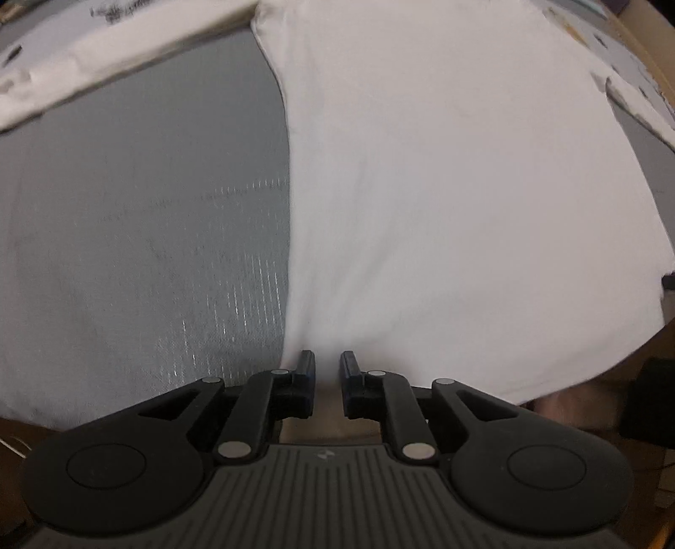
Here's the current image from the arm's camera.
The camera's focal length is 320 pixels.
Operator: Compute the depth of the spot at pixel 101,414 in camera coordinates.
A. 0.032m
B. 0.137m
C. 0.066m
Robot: B. 0.137m
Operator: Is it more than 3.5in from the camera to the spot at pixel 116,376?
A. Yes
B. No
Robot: A. Yes
